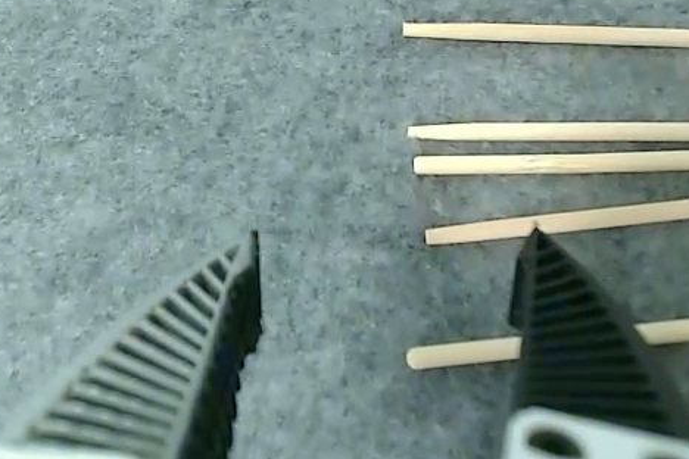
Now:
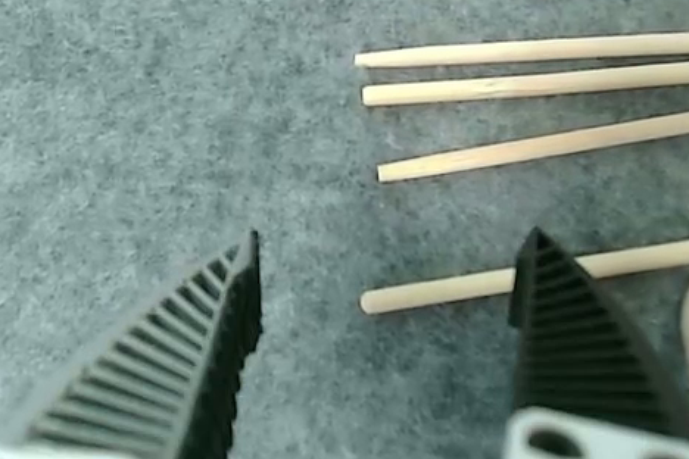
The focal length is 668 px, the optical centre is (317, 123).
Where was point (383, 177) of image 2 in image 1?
[430, 240]
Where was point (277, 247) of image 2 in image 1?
[330, 300]
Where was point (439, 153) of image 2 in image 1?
[482, 221]
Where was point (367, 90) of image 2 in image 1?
[418, 160]
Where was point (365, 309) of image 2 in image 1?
[411, 365]
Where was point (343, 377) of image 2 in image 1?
[388, 425]
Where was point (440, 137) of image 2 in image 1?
[484, 206]
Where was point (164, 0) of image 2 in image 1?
[235, 68]
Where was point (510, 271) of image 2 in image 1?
hidden
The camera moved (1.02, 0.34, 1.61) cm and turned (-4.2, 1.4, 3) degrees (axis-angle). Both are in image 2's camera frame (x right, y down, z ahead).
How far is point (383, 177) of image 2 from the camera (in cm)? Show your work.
Match in image 1: (430, 240)
Lens distortion: small
With the camera's turn undone = (430, 240) rotated by (4.2, -1.4, -3) degrees = (417, 184)
Parallax in x = 417 - 383 = 34 px
Pixels from centre = 417 - 317 = 100 px
Depth = (focal length * move right - pixels from centre * move ahead) / parallax = (668 * 1.02 - 100 * 1.61) / 34 = (681.36 - 161) / 34 = 520.36 / 34 = 15.3 cm
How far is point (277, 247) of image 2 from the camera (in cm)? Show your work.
Match in image 1: (330, 300)
Lens distortion: small
With the camera's turn undone = (330, 300) rotated by (4.2, -1.4, -3) degrees = (321, 248)
Parallax in x = 321 - 277 = 44 px
Pixels from centre = 321 - 317 = 4 px
Depth = (focal length * move right - pixels from centre * move ahead) / parallax = (668 * 1.02 - 4 * 1.61) / 44 = (681.36 - 6.44) / 44 = 674.92 / 44 = 15.3 cm
